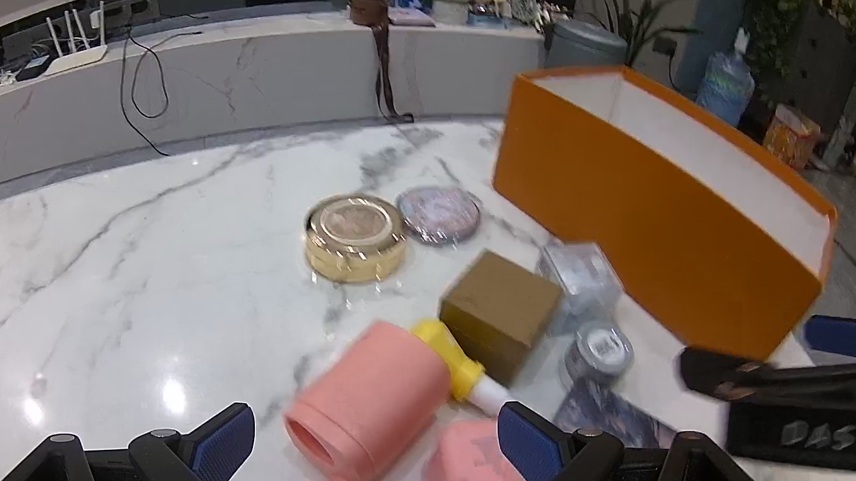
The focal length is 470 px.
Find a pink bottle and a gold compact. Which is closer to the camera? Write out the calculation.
Pink bottle: pixel (357, 418), depth ~ 20.1 cm
Gold compact: pixel (354, 233), depth ~ 32.5 cm
Comparison: 20.1 < 32.5
Closer: pink bottle
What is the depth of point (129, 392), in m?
0.256
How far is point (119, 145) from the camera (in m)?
1.212
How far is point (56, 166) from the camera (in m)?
1.177
